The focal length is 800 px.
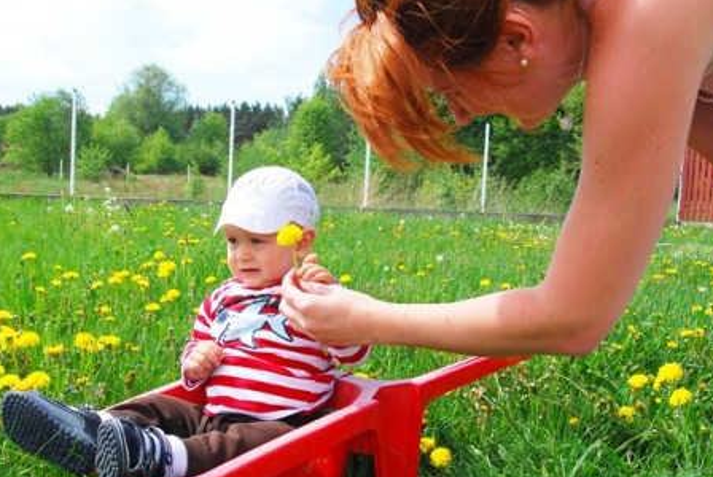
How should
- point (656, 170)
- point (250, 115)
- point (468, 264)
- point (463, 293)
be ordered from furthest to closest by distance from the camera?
point (250, 115)
point (468, 264)
point (463, 293)
point (656, 170)

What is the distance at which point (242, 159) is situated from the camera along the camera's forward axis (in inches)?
565

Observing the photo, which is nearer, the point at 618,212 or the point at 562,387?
the point at 618,212

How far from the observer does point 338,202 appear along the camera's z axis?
1415cm

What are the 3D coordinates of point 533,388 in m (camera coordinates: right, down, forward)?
(0.48, 0.41, 2.16)

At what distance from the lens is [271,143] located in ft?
52.4

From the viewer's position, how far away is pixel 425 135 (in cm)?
120

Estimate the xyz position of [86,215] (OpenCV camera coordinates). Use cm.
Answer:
(-188, -16, 557)

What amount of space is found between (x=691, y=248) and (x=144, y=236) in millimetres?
4432

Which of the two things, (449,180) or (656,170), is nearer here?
(656,170)

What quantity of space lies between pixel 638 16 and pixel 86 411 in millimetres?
1208

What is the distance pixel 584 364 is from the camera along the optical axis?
2.36 meters

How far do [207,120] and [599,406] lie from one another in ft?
47.1

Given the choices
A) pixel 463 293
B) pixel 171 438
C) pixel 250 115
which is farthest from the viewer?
pixel 250 115

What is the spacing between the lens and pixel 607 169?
3.25ft

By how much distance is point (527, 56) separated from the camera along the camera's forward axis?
1.09 m

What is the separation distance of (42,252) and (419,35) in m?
3.27

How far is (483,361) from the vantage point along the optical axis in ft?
6.15

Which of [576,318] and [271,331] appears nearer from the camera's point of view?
[576,318]

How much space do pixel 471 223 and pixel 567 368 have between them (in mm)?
5665

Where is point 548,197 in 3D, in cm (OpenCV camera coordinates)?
(365, -77, 1534)

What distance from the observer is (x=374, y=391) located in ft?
5.69

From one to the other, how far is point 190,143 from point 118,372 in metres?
15.4
